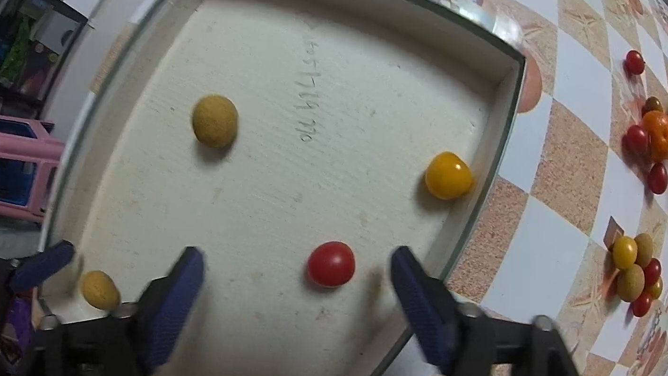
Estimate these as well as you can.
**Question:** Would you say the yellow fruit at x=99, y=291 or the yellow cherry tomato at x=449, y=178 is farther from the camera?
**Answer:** the yellow fruit

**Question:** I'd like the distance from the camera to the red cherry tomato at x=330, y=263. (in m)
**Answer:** approx. 0.120 m

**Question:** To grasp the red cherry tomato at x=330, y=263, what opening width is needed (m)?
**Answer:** approx. 0.021 m

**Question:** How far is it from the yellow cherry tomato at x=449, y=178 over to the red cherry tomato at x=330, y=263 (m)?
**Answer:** approx. 0.064 m

